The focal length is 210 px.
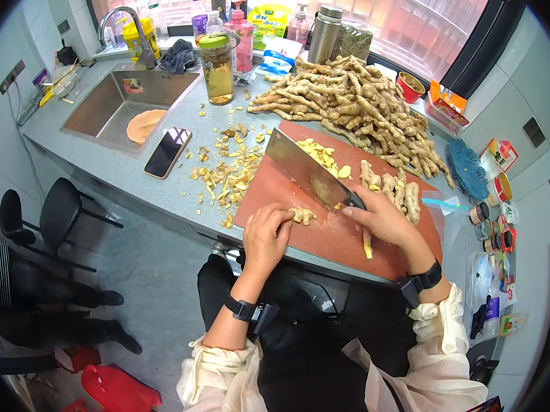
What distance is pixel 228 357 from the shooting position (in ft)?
0.903

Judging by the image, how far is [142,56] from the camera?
50.1 cm

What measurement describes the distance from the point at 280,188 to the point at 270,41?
55.8cm

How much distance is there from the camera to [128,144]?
0.713 meters

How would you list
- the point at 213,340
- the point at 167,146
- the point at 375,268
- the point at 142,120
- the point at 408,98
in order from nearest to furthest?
the point at 213,340, the point at 375,268, the point at 167,146, the point at 408,98, the point at 142,120

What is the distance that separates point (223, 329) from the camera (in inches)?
12.39

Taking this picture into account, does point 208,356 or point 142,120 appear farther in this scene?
point 142,120

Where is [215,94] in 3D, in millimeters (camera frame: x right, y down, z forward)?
(-162, -303, 499)

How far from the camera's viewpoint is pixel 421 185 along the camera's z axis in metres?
0.484

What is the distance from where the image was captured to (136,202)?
3.794 feet

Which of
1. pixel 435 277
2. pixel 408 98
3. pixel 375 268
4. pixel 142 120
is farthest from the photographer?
pixel 142 120

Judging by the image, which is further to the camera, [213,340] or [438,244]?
[438,244]

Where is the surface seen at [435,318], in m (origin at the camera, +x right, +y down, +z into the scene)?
(0.292, 0.206, 0.257)

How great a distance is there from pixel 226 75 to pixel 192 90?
199 millimetres

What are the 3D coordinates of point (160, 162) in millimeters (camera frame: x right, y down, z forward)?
(-278, -105, 449)

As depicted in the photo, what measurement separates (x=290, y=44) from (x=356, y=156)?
0.466 metres

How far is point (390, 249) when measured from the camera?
41.6cm

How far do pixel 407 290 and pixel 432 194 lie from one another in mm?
357

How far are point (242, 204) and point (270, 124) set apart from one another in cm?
24.4

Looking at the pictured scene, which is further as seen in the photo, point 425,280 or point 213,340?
point 213,340

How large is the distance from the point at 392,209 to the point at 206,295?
58.7 cm

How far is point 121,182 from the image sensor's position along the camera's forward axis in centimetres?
43.3

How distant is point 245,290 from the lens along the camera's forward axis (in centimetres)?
35.3
